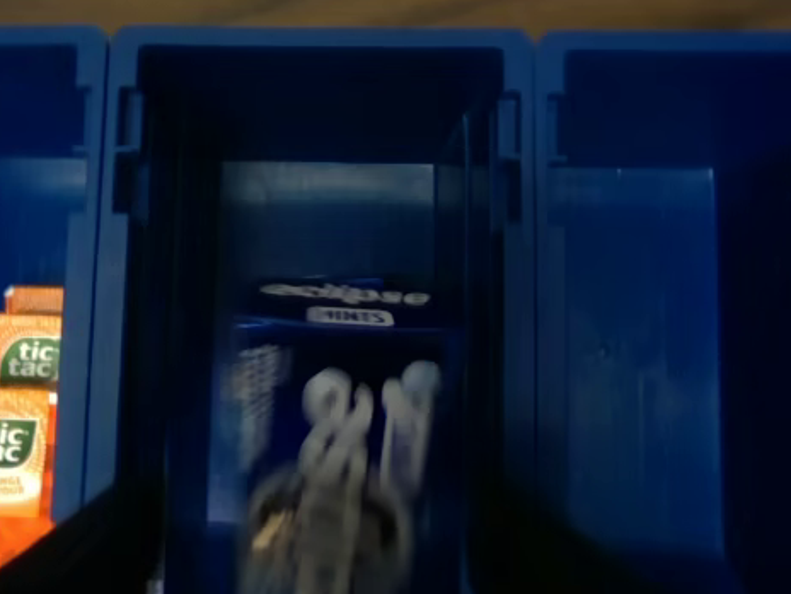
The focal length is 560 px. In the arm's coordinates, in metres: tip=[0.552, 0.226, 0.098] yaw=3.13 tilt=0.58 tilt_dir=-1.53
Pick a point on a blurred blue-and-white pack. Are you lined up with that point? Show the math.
Blurred blue-and-white pack: at (329, 468)
Going straight down, the gripper lands at: (335, 417)
Offset right in the image: about -0.002 m
Offset up in the image: about -0.014 m
Image right, in the arm's axes = (cos(yaw), sin(yaw)) = (cos(3.13), sin(3.13)) = (-1.000, 0.012)
Image up, in the arm's axes = (-sin(yaw), cos(yaw)) = (-0.012, -1.000)
Move = offset right * image right + offset up * image up = -0.002 * (-1.000, 0.012) + (-0.014) * (-0.012, -1.000) = (0.002, 0.014) m
New position = tip + move = (0.552, 0.226) + (0.002, 0.014) = (0.554, 0.240) m
Length of the move = sqrt(0.002^2 + 0.014^2) = 0.014 m
Lined up (within 0.02 m)? 0.014 < 0.02, so yes
